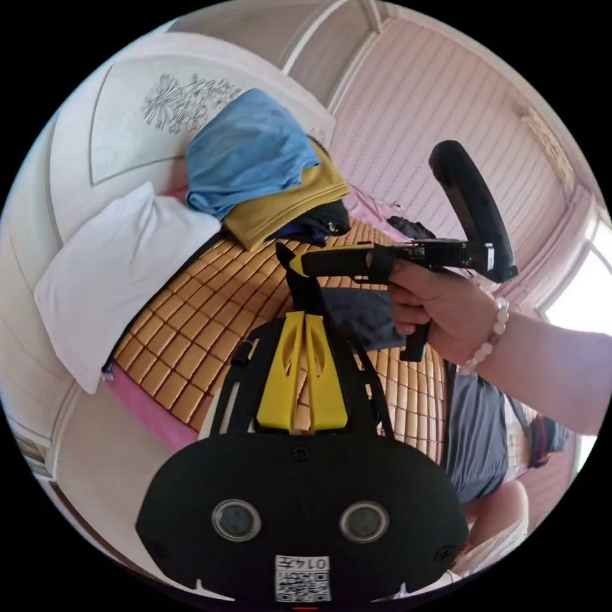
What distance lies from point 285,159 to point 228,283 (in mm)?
294

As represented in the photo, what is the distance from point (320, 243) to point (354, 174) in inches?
78.98

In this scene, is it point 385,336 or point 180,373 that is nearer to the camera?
point 180,373

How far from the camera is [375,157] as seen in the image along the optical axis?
1.54 meters

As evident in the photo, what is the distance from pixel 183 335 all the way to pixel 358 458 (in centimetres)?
29.4

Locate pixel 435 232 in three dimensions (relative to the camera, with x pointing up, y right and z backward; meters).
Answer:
(1.040, 1.656, -1.853)

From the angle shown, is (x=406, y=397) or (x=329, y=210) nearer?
(x=406, y=397)

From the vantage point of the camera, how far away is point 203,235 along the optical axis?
323 millimetres

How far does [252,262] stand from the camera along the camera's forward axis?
391 mm

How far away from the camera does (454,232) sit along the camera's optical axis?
1728 mm

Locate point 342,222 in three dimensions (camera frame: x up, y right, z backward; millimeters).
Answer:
(255, 97, -470)

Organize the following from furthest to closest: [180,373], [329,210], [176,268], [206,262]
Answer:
1. [329,210]
2. [206,262]
3. [176,268]
4. [180,373]

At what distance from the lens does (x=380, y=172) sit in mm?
1646

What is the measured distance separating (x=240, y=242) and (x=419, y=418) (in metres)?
0.57

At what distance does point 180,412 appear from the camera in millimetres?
183

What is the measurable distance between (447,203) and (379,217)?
139.4cm

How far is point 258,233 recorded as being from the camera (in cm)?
36.9

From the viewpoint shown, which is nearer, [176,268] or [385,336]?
[176,268]

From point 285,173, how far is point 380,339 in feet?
1.35

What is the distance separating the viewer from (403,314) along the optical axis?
16.5 cm

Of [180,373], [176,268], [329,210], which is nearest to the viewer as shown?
[180,373]

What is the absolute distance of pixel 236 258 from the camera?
0.38 meters

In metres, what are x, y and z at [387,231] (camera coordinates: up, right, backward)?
(0.489, 0.486, -0.963)
